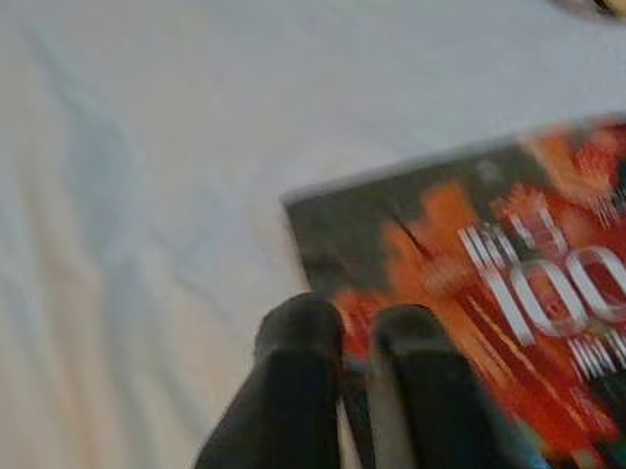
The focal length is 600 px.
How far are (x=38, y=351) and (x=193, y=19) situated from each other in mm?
229

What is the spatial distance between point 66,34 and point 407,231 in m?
0.250

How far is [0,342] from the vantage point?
19.1cm

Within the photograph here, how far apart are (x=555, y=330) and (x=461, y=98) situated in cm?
13.7

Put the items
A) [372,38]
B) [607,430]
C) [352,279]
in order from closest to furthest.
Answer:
1. [607,430]
2. [352,279]
3. [372,38]

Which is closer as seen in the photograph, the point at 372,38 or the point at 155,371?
the point at 155,371

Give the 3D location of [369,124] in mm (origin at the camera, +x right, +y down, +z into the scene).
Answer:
(25, -48, 267)

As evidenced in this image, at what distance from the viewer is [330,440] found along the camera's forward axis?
2.58 inches

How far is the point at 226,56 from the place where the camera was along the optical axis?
318mm

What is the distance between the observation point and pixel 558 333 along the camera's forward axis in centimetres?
17.5

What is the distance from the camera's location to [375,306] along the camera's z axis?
18.7 cm

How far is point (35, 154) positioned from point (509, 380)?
0.219m

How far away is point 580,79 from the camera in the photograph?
0.932 feet

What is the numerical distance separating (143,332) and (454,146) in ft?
0.482

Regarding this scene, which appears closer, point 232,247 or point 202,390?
point 202,390

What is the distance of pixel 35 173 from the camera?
0.835 feet

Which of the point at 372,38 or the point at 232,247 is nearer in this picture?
the point at 232,247

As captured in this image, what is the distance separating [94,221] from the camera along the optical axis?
23.1 centimetres

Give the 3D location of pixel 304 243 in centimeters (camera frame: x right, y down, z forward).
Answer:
(-0.3, 0.3, 20.7)

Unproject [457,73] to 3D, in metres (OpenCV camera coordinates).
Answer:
(0.071, -0.078, 0.294)

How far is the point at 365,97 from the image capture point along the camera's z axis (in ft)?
0.931

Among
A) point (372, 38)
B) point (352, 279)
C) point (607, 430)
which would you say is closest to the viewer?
point (607, 430)

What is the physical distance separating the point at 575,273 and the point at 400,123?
0.108m
